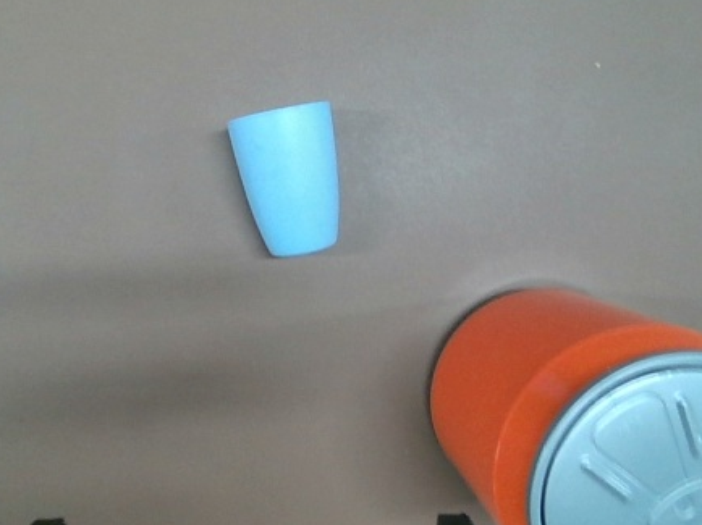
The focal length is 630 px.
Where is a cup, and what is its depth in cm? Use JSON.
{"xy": [287, 178], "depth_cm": 43.9}
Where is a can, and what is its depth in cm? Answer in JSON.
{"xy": [532, 393], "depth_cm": 36.0}
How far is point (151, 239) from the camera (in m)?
0.511
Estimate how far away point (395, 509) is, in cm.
54.8
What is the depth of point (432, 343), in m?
0.526
